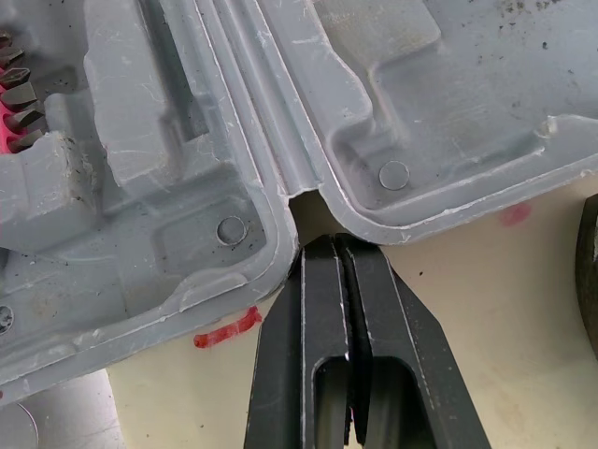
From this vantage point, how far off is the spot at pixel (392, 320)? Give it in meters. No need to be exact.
0.06 m
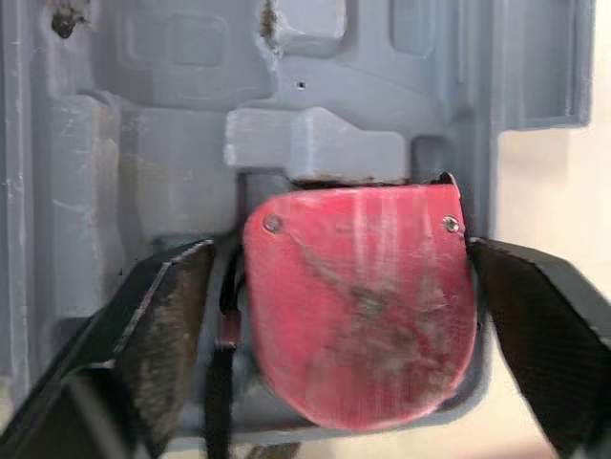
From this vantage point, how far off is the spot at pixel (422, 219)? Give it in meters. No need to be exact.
0.09 m
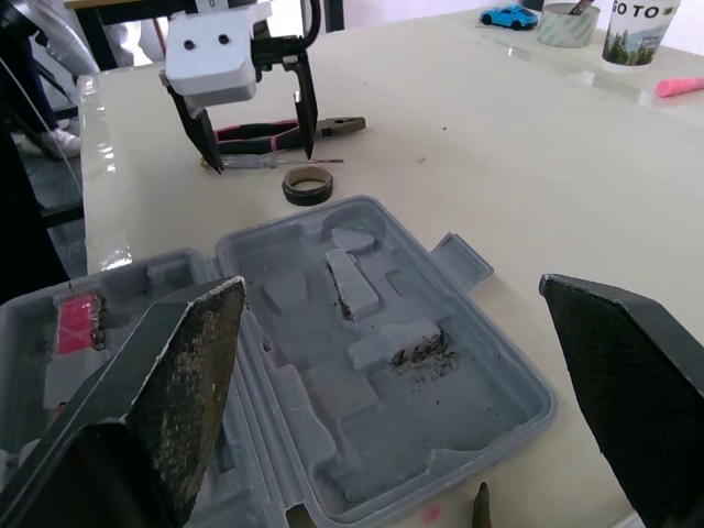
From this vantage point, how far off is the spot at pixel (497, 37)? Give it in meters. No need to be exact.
0.71 m
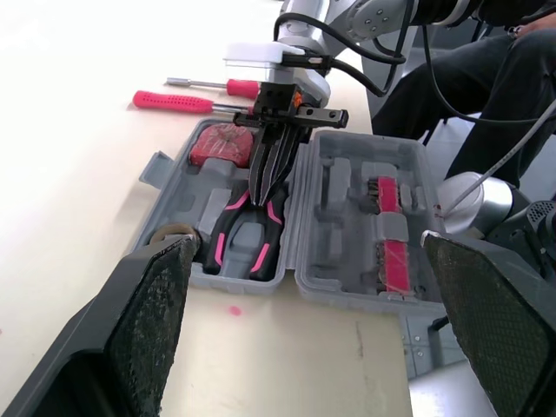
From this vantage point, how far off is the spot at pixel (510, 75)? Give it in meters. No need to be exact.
0.87 m
